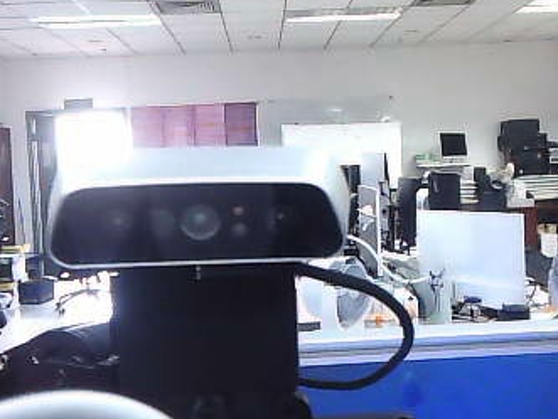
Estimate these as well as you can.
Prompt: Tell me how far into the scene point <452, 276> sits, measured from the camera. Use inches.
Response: 105.7 in.

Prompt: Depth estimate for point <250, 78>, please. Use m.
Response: 7.031 m.

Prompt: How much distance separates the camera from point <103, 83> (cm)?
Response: 707.5 cm.

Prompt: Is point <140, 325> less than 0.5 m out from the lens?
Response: Yes.

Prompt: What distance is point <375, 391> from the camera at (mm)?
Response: 646 mm.

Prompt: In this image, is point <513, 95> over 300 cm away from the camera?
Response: Yes.

